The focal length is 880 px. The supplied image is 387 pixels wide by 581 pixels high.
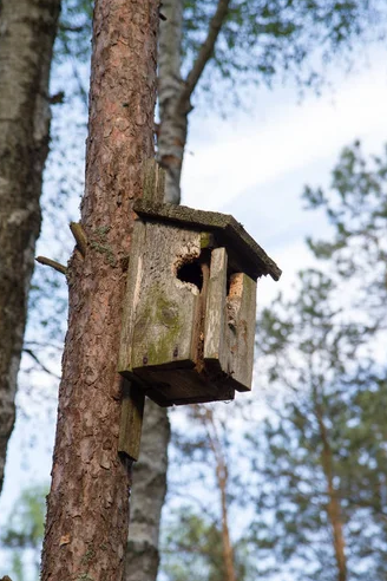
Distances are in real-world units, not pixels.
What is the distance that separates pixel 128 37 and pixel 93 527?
1826mm

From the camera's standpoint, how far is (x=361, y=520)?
14.3m

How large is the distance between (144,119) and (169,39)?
14.2ft

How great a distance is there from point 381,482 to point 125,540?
12.5 meters

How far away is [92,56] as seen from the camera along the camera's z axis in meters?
3.36

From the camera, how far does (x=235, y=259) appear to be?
10.5 ft

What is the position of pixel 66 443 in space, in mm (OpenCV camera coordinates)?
(-377, 454, 2596)

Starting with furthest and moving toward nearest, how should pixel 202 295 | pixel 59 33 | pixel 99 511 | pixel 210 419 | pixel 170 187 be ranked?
pixel 210 419 → pixel 59 33 → pixel 170 187 → pixel 202 295 → pixel 99 511

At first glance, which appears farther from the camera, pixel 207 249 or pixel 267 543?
pixel 267 543

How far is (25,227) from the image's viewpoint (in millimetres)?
4742

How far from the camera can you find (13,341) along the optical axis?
4.49 m

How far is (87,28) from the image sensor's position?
7.66 m

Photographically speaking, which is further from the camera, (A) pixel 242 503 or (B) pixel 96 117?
(A) pixel 242 503

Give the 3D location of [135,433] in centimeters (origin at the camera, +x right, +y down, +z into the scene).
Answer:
(-18, 44, 267)

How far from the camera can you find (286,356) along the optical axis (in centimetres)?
1272

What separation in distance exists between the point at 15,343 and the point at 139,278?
1795 millimetres

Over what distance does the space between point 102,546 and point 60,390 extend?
21.0 inches

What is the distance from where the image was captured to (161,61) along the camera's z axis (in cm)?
711

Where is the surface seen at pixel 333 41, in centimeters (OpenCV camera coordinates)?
(132, -234, 829)

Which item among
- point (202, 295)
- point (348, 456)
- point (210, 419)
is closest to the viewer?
point (202, 295)

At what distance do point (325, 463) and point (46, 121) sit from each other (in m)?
9.02

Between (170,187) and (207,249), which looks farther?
(170,187)

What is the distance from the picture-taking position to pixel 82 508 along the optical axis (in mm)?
2471
